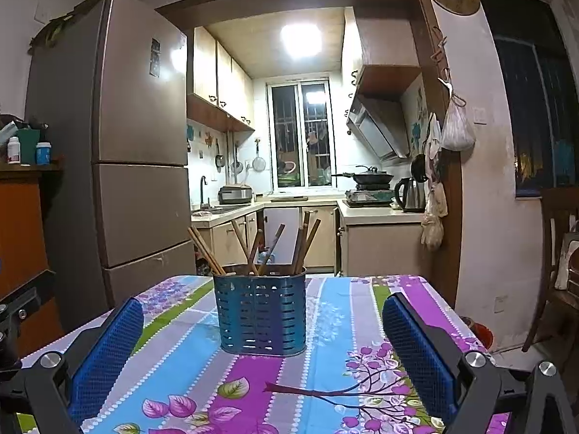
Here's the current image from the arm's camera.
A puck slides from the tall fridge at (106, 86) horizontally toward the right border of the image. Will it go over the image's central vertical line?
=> yes
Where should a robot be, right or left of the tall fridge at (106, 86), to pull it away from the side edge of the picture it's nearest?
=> right
